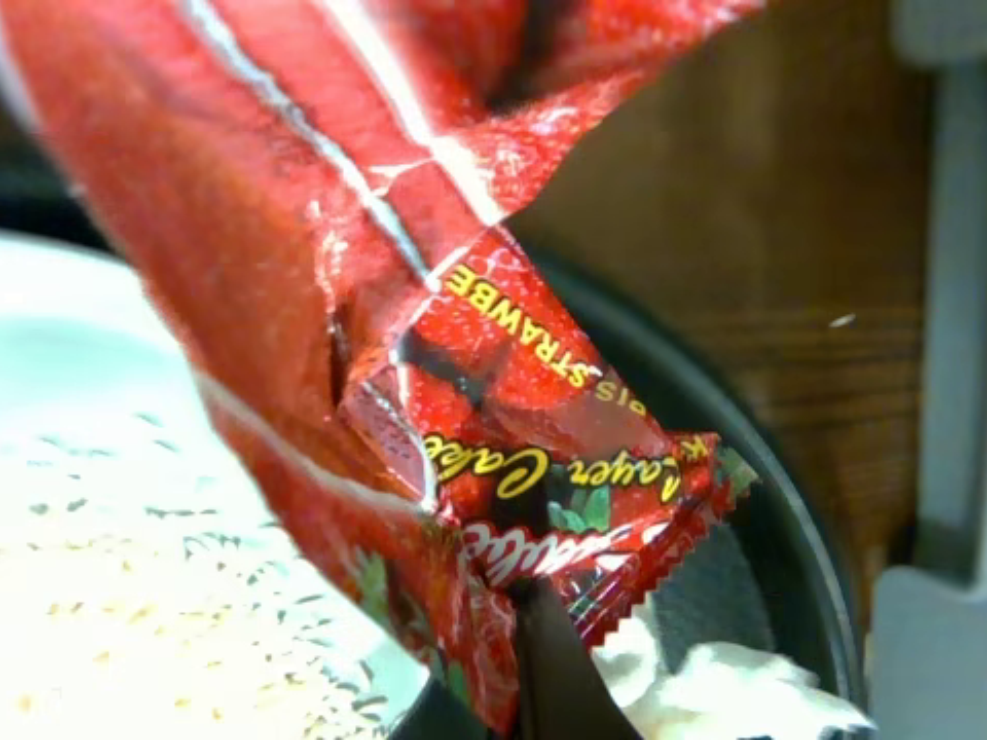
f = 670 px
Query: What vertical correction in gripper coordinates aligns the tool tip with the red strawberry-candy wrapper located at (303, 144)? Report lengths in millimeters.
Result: The gripper should go 58 mm up.
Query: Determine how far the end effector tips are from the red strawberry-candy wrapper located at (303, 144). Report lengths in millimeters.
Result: 78 mm away.
